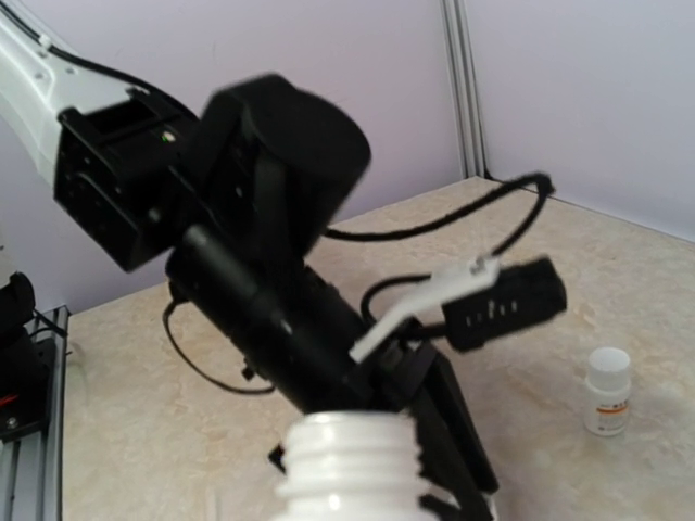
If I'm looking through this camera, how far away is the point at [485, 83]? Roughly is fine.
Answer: It's about 91 cm away.
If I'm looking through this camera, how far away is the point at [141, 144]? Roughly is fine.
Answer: It's about 27 cm away.
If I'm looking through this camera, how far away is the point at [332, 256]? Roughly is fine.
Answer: It's about 75 cm away.
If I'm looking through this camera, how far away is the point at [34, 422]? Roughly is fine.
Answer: It's about 49 cm away.
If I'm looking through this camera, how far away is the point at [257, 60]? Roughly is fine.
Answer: It's about 80 cm away.
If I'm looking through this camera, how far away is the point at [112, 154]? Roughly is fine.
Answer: It's about 26 cm away.
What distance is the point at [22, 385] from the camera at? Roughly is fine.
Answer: It's 55 cm away.
